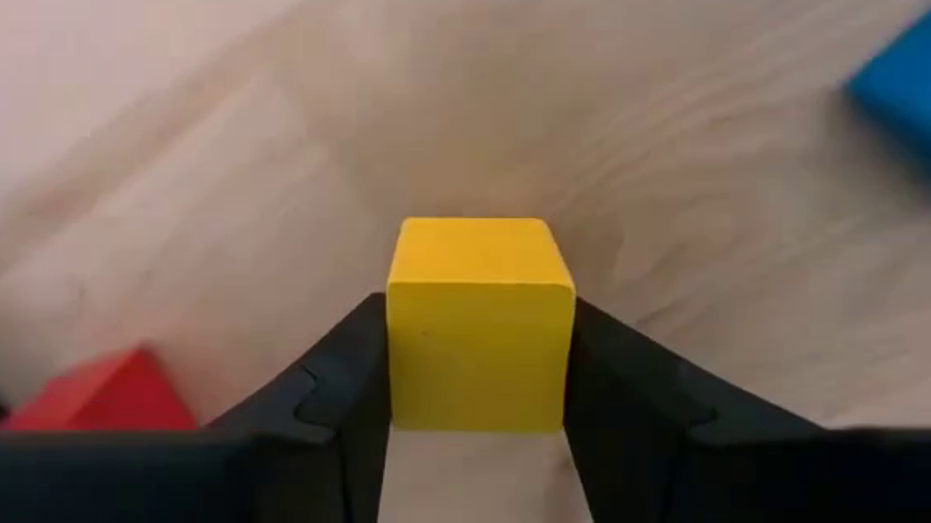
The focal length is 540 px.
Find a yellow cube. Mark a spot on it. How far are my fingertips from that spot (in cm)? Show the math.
Where the fingertips would meet: pixel (464, 322), depth ≈ 11.0 cm
Yellow cube: pixel (482, 292), depth ≈ 8.4 cm
Forward = object depth − fingertip depth = 8.4 − 11.0 = -2.6 cm
Right of the fingertips ≈ 0.0 cm
Down from the fingertips ≈ -0.9 cm
Distance = √(forward² + right² + down²) = √((-2.6)² + 0.0² + (-0.9)²) = 2.8 cm
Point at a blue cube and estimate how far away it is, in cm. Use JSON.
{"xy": [896, 89], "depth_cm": 9.5}
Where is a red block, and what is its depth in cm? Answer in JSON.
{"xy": [115, 395], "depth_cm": 12.3}
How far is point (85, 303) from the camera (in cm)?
13.3
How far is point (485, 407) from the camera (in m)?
0.09
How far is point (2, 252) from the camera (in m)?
0.13
